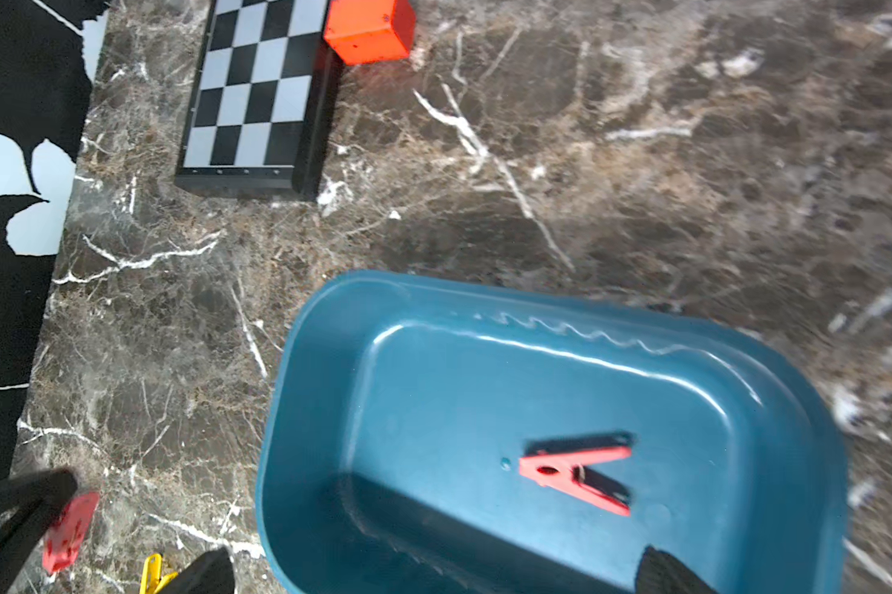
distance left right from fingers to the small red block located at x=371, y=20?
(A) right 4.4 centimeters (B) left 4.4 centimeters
(B) left 4.4 centimeters
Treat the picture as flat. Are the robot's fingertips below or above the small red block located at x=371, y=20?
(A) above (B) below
(B) below
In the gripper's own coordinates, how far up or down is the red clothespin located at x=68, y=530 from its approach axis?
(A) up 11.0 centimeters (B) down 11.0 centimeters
(B) down 11.0 centimeters
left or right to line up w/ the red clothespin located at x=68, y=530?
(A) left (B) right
(A) left
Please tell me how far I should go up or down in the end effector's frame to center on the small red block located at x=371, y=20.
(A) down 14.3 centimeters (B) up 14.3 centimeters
(B) up 14.3 centimeters
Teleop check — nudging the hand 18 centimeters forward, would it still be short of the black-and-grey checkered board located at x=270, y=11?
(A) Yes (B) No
(A) Yes
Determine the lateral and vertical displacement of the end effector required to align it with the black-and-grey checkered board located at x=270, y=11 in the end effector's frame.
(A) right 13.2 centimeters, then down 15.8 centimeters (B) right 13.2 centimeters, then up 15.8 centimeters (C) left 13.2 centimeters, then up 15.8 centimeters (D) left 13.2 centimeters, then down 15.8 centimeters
(C) left 13.2 centimeters, then up 15.8 centimeters
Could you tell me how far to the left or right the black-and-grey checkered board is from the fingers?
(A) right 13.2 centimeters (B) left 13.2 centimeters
(B) left 13.2 centimeters
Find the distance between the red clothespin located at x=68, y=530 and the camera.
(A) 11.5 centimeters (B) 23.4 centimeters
(B) 23.4 centimeters
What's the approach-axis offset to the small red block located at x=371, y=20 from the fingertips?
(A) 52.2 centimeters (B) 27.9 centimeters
(B) 27.9 centimeters
